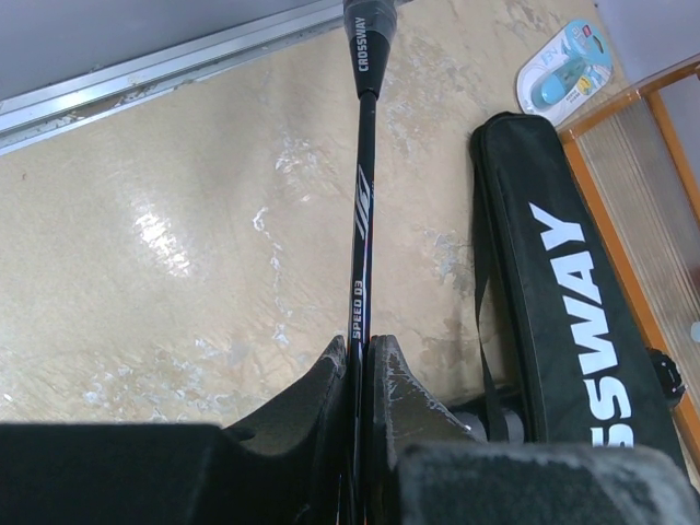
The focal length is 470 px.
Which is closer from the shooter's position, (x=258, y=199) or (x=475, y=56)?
(x=258, y=199)

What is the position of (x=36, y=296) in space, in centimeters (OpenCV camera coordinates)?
(-19.2, 2.1, 30.7)

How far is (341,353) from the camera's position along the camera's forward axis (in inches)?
4.94

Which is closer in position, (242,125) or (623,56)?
(242,125)

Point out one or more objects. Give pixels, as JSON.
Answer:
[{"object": "black racket", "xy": [361, 209]}]

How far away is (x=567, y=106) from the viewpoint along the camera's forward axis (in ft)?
1.578

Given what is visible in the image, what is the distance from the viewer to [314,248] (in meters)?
0.374

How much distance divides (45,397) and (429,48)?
15.89 inches

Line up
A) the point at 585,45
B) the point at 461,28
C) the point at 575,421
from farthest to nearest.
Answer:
the point at 585,45 > the point at 461,28 > the point at 575,421

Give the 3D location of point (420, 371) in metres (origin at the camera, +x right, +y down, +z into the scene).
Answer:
(0.061, 0.093, 0.399)

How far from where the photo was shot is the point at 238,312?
13.75 inches

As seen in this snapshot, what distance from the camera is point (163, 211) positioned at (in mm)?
337

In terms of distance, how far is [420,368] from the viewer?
15.71 inches

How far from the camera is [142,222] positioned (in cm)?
33.2

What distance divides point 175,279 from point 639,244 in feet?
1.604

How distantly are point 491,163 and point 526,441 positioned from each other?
0.781 feet

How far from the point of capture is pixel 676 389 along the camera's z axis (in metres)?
0.424

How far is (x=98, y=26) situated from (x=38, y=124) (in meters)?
0.075
